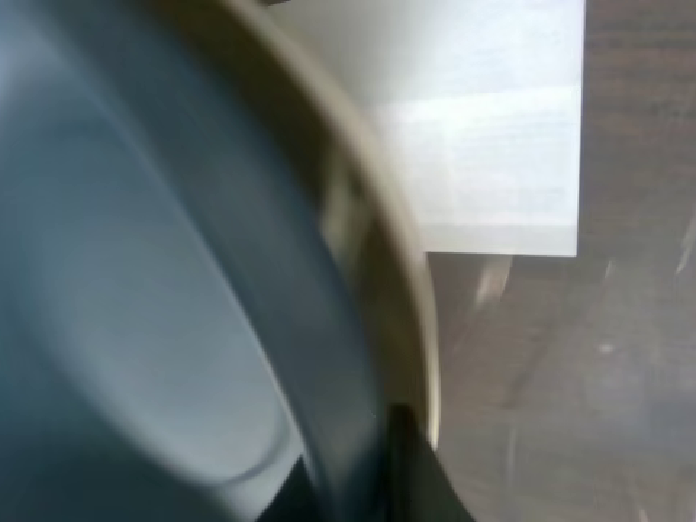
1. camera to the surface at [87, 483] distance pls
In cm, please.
17 cm
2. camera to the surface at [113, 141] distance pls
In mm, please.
143 mm
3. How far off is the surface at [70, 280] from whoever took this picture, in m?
0.16 m
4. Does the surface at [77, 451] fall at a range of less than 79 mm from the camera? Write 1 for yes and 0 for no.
0
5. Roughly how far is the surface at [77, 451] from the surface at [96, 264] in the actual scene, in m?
0.07 m
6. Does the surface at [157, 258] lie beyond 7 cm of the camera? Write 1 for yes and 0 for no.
1
